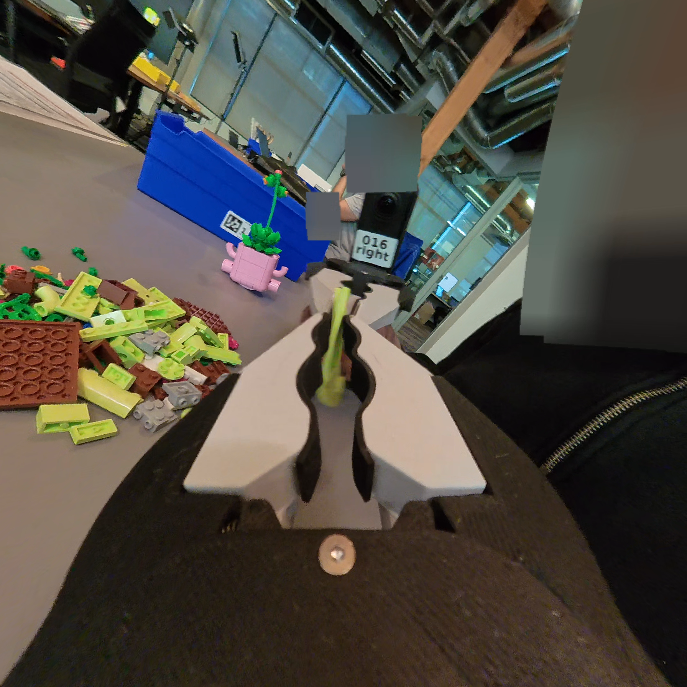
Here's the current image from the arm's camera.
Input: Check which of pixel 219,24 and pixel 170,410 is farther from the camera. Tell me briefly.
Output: Pixel 219,24 sits farther back.
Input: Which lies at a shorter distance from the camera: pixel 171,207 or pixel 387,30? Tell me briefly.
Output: Should be pixel 171,207.
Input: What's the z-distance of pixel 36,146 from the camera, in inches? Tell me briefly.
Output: About 13.3 in.
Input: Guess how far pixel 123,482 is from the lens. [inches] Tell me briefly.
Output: I'd estimate 2.5 in.
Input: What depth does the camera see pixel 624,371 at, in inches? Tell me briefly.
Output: The depth is 8.3 in.
